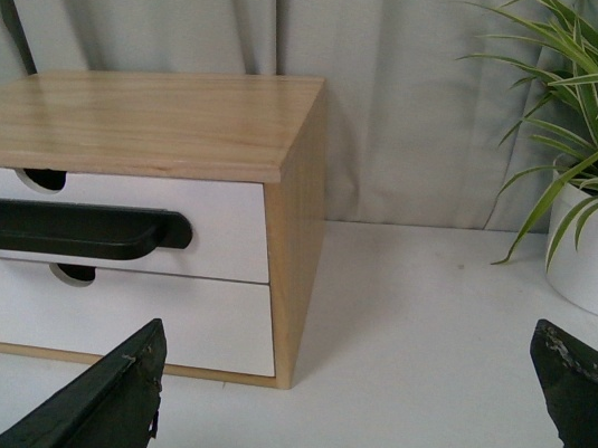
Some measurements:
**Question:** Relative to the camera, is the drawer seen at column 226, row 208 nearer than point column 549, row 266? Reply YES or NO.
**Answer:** YES

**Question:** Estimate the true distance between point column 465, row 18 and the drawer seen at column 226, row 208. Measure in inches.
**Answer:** Approx. 14 in

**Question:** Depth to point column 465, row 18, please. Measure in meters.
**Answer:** Approx. 0.47 m

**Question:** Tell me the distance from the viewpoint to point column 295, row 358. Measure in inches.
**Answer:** Approx. 16 in

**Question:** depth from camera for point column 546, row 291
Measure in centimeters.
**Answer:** Approx. 50 cm

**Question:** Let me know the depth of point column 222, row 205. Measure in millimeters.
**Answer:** Approx. 294 mm

